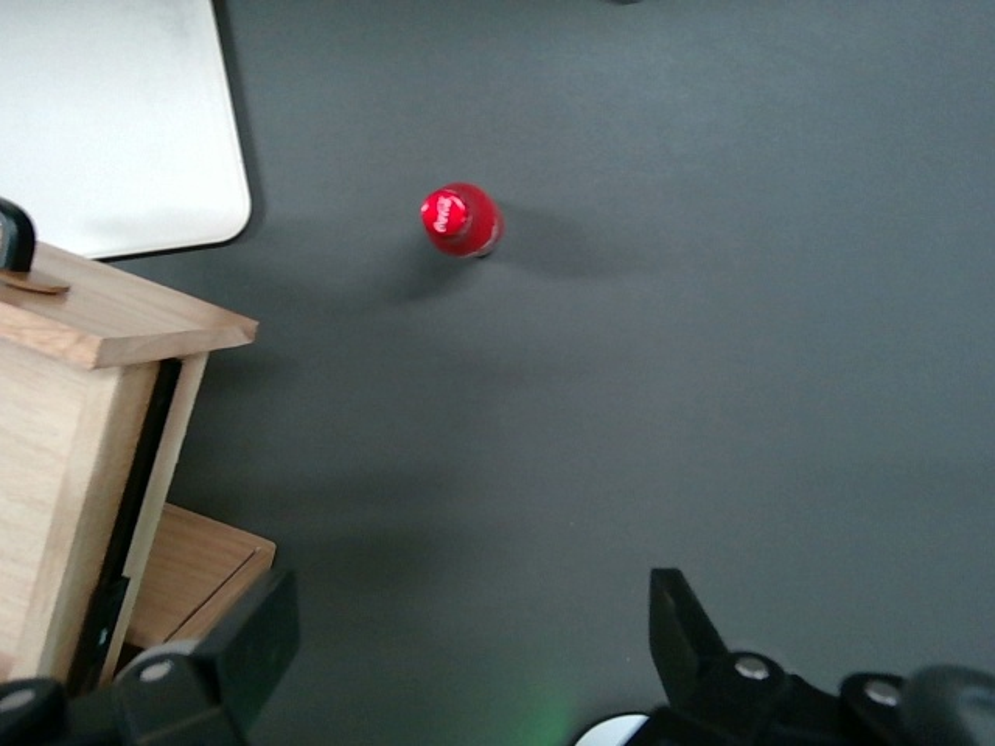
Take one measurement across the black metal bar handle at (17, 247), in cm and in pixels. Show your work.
Actual span ~ 3.0 cm
Opposite edges: (17, 207), (17, 271)
Span in pixels = 271 - 207 = 64 px
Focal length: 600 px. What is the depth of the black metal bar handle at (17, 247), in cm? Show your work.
Distance from the camera = focal length * actual span / span in pixels = 600 * 3.0 / 64 = 28.1 cm
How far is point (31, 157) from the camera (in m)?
0.529
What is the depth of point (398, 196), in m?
0.529
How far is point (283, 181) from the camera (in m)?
0.530
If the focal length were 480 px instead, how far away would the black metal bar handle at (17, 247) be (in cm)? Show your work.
Distance from the camera = focal length * actual span / span in pixels = 480 * 3.0 / 64 = 22.5 cm
